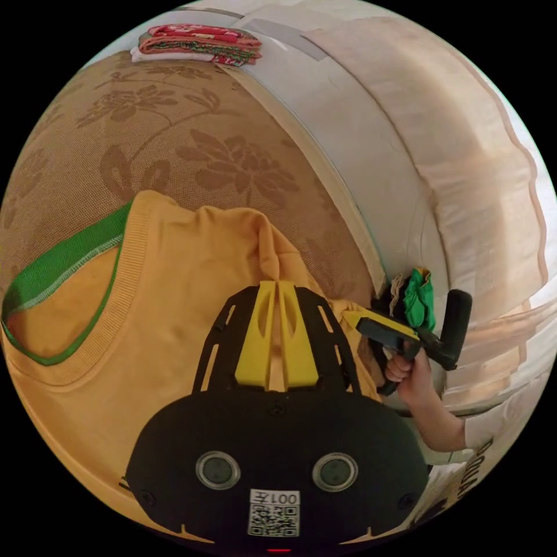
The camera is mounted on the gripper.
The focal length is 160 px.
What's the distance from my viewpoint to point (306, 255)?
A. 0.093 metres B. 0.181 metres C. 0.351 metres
C
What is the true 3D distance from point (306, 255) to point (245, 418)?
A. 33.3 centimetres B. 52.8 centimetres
A
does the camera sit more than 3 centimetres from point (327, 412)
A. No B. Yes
B
